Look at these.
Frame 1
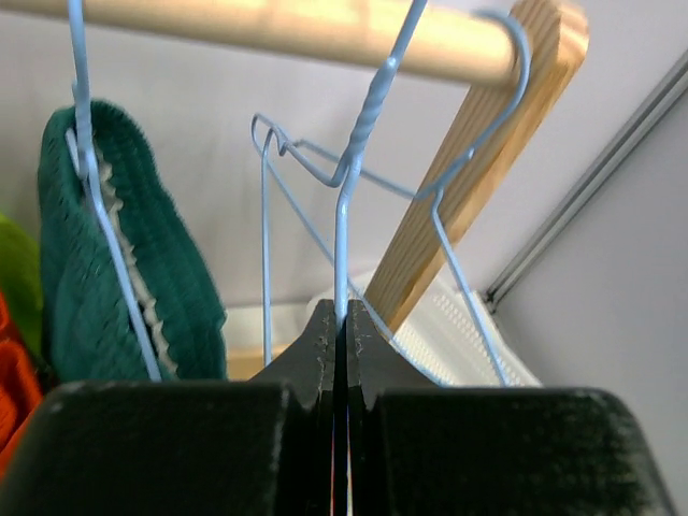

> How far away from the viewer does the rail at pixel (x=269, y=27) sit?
156 mm
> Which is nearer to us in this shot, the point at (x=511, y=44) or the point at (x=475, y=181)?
the point at (x=511, y=44)
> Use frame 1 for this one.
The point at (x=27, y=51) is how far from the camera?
358 mm
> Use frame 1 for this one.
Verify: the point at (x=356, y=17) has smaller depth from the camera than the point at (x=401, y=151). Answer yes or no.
yes
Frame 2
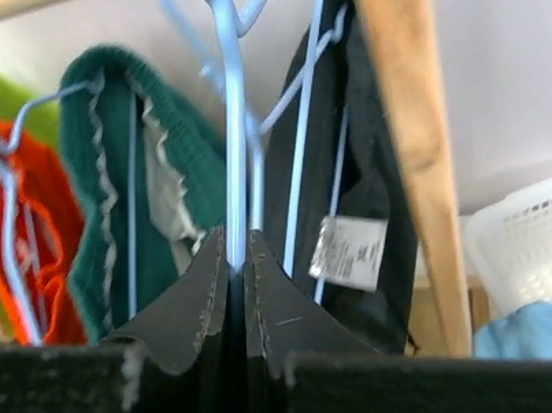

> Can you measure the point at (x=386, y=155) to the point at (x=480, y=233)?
294 mm
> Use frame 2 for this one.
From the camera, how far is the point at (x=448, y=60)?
484 mm
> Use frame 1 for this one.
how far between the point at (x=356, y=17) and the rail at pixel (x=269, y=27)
34 mm
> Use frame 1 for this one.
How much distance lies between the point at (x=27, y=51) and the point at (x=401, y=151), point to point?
398 mm
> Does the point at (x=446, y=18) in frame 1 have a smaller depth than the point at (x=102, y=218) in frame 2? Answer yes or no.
yes
